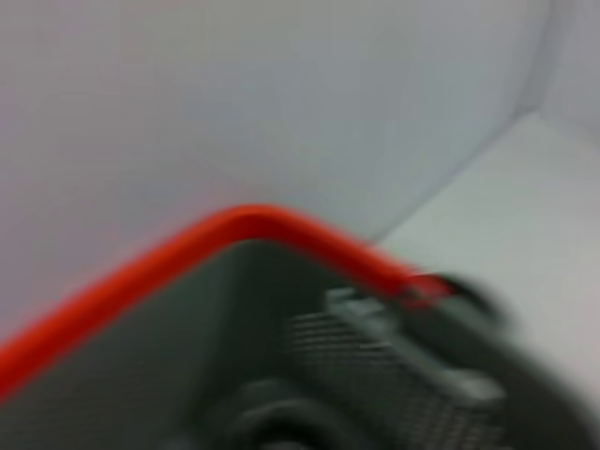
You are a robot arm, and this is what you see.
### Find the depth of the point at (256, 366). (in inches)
18.4in.

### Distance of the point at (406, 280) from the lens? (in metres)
0.338m.

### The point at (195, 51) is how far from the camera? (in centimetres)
30.8cm.

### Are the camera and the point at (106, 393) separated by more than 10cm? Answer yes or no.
Yes.

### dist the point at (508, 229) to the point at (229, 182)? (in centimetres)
38.2cm.

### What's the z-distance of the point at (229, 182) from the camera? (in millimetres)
381mm.

